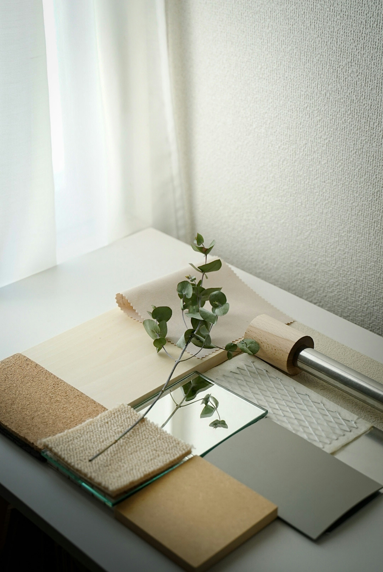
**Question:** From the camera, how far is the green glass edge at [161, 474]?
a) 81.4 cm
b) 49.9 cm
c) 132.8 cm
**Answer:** a)

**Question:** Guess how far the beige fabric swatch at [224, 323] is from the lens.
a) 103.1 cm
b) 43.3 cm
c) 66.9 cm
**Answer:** a)

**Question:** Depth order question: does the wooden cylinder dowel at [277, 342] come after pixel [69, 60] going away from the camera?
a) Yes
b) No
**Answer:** b)

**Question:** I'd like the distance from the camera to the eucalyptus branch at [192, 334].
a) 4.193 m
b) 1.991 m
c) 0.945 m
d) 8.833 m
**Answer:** c)

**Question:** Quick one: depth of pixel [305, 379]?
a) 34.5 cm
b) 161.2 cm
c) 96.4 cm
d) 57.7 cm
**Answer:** c)

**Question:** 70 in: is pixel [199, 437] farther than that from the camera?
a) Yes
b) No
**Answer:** b)

